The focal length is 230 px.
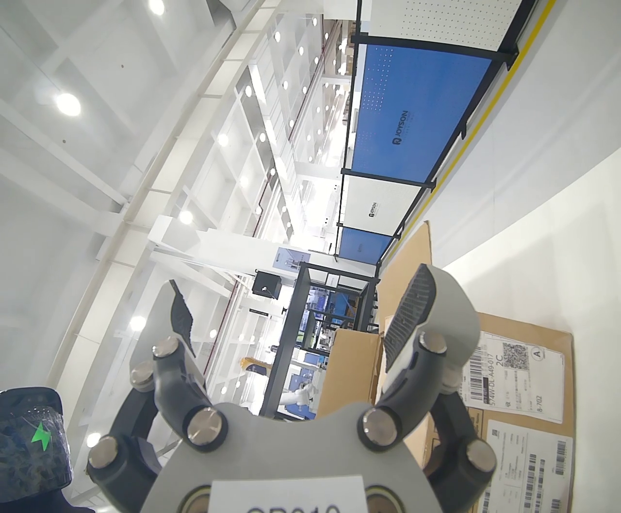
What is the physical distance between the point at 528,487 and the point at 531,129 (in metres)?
1.853

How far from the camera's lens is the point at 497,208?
4.889 ft

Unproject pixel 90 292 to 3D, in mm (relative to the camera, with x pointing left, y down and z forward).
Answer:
(3073, 556, 3242)

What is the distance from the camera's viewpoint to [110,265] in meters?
3.384

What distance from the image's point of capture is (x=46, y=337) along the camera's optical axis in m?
3.106

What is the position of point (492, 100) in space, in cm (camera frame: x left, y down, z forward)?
(-156.9, -128.0, 183.0)

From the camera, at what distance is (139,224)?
3.483 m

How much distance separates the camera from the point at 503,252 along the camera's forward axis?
0.408m

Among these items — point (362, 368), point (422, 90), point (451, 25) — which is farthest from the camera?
point (422, 90)

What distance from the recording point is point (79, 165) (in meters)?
3.059

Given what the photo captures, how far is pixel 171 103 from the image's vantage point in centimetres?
388.9

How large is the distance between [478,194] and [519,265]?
1819 mm

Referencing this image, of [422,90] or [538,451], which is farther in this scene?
[422,90]

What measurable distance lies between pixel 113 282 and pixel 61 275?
0.770m

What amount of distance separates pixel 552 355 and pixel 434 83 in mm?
2481

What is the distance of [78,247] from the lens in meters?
3.338

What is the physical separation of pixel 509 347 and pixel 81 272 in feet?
15.816

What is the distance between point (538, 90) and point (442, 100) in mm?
900

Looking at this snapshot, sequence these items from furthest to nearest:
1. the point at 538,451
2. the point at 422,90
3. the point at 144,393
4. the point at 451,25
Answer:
the point at 422,90 > the point at 451,25 > the point at 538,451 > the point at 144,393

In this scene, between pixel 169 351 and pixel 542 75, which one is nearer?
pixel 169 351

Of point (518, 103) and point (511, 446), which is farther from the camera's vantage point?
point (518, 103)

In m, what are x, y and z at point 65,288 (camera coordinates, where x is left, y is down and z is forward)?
(3.522, 0.503, 3.272)

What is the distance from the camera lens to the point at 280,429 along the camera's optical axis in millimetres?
57
